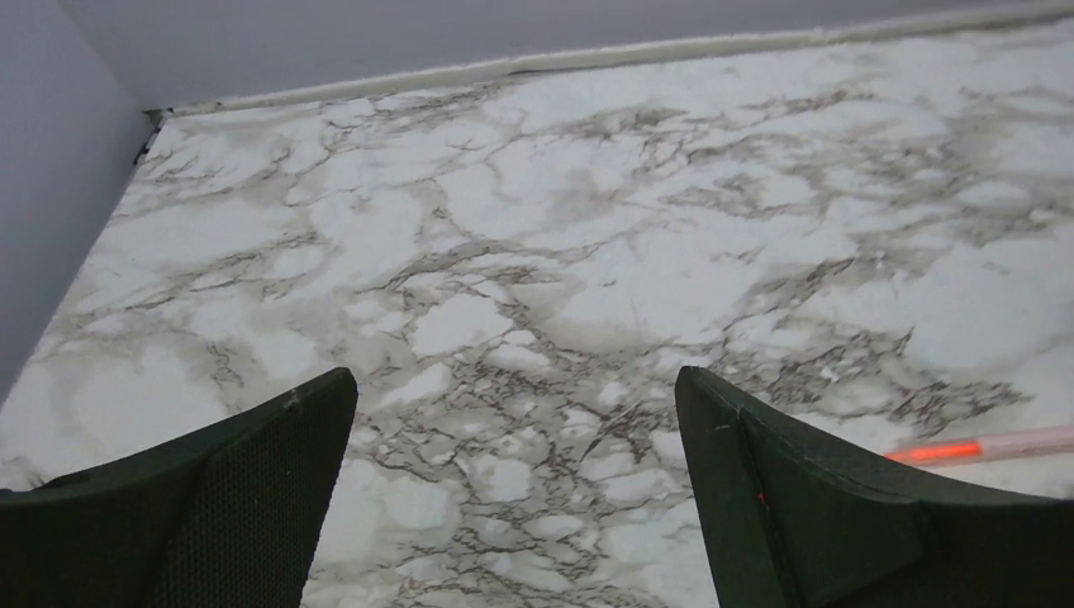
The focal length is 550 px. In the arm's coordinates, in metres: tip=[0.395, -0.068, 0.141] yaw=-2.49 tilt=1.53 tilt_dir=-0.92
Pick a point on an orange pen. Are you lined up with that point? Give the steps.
Orange pen: at (1020, 443)
Where the gripper would land if lowered vertically: (545, 521)
Gap right in the image ≈ 0.222 m
Gap up in the image ≈ 0.026 m
Image right, in the arm's axes = (cos(yaw), sin(yaw)) = (cos(-2.49), sin(-2.49)) = (-0.795, -0.606)
Image up, in the arm's axes = (-sin(yaw), cos(yaw)) = (0.606, -0.795)
Move = gap right · image right + gap up · image up = 0.222 · (-0.795, -0.606) + 0.026 · (0.606, -0.795) = (-0.161, -0.155) m
New position = tip + move = (0.395, -0.068) + (-0.161, -0.155) = (0.234, -0.223) m
Distance to move = √((-0.161)² + (-0.155)²) = 0.223 m
Lined up (within 0.02 m)? 0.223 ≥ 0.02, so no
